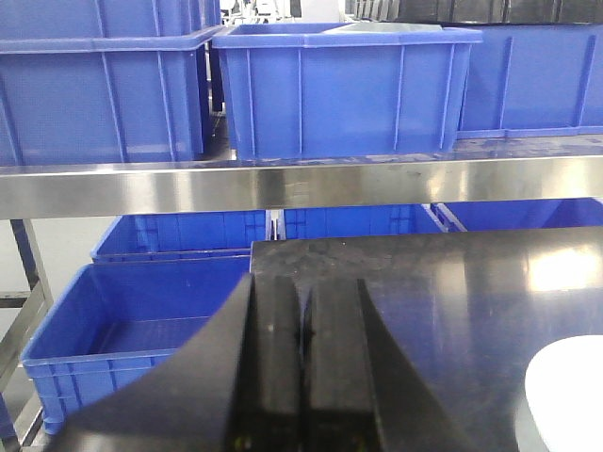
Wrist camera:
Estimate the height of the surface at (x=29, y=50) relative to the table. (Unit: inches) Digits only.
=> 9.8
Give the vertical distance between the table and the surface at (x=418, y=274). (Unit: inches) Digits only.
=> 0.0
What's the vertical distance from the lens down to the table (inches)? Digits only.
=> 11.6
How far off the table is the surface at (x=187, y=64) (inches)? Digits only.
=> 8.9
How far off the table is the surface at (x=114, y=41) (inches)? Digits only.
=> 10.1
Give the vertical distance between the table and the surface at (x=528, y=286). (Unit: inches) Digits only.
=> 0.0
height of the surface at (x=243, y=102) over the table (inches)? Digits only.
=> 6.8
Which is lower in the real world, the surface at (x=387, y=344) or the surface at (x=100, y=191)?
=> surface at (x=100, y=191)
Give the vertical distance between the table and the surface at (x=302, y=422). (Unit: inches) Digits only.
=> 9.1
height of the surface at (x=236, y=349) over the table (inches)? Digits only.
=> 9.4
